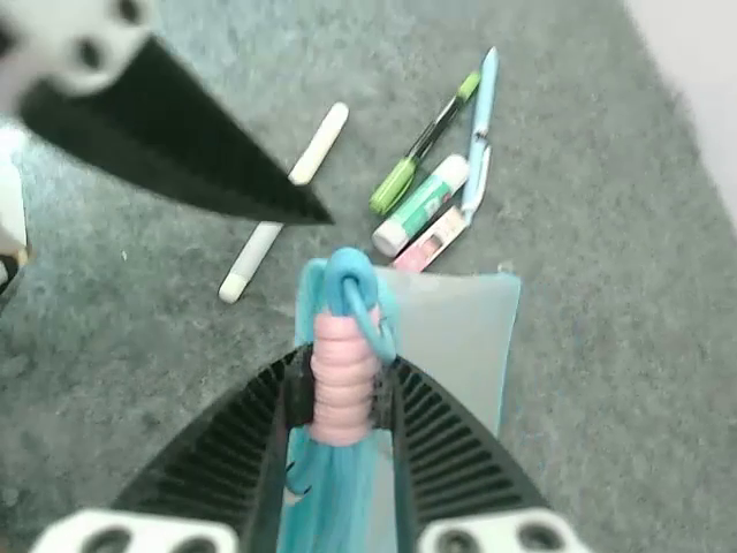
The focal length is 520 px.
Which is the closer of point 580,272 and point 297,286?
point 297,286

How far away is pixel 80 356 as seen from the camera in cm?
26.4

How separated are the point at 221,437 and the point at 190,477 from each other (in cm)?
1.1

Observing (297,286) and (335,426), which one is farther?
(297,286)

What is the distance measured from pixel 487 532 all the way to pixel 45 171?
0.952 feet

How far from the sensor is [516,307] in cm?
34.9

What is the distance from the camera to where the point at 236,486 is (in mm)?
86

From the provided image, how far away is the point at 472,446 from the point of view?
96 millimetres

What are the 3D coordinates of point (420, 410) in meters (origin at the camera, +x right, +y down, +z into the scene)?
(0.009, 0.028, 0.109)

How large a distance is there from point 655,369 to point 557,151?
17.4 centimetres

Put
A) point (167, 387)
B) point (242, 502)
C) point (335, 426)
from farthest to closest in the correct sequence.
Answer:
point (167, 387) > point (335, 426) > point (242, 502)

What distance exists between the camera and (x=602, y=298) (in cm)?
37.4

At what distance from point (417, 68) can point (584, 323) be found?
8.40 inches

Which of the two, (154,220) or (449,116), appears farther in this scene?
(449,116)

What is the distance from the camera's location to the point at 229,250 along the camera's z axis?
0.296 m

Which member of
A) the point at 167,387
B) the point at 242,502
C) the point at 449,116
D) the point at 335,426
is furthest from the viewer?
the point at 449,116

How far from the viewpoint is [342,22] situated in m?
0.353

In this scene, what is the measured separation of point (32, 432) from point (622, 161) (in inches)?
16.72

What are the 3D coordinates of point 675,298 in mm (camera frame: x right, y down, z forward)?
(226, 17, 397)

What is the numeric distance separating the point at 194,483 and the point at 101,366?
0.213 m

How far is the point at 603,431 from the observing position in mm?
353

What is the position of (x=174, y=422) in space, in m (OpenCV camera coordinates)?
(-0.106, 0.076, 0.272)

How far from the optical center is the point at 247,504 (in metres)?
0.083
